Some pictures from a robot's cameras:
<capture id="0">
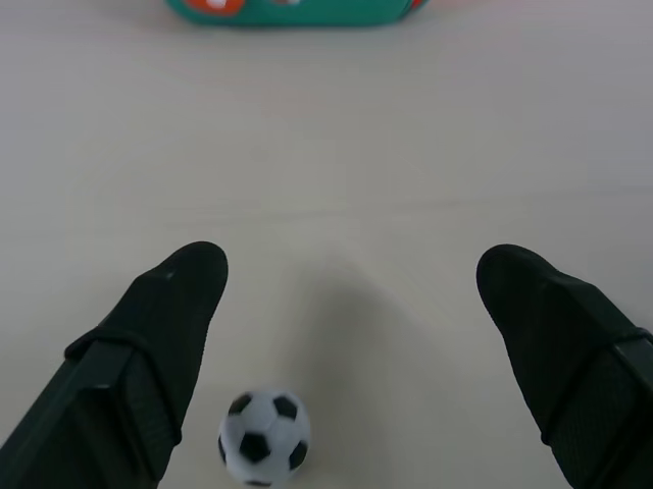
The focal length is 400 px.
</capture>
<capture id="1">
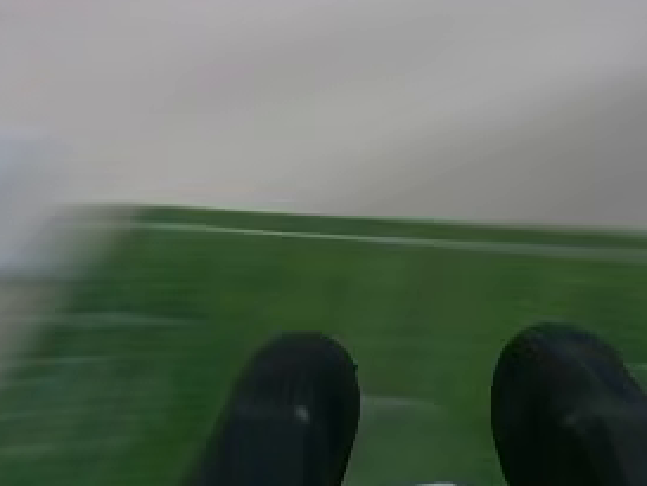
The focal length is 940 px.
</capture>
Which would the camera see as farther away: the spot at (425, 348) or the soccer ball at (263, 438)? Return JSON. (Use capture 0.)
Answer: {"result": "spot at (425, 348)"}
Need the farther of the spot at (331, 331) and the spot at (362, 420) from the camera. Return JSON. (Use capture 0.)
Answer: {"result": "spot at (331, 331)"}
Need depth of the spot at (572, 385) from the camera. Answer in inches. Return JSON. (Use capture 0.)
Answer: {"result_in": 2.7}
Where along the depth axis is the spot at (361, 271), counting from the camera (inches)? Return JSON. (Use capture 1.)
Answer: {"result_in": 11.3}
